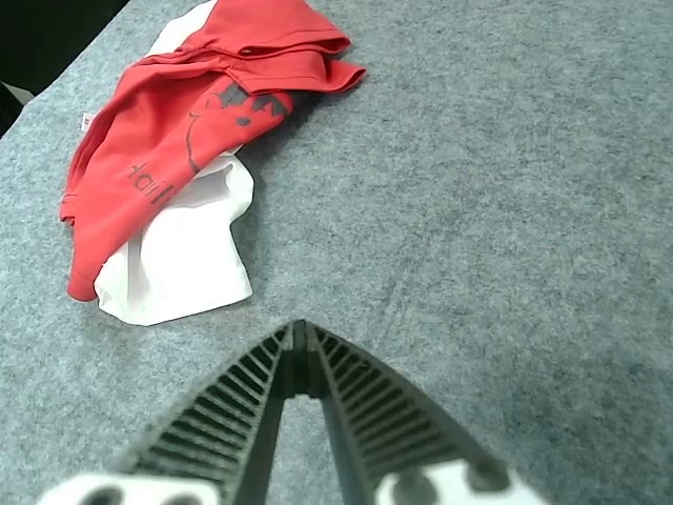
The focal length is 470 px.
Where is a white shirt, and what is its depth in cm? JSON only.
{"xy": [185, 258], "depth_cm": 29.8}
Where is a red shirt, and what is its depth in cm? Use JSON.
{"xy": [199, 116], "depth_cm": 33.3}
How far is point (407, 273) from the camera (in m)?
0.293
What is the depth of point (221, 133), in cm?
32.1
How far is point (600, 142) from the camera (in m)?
0.315
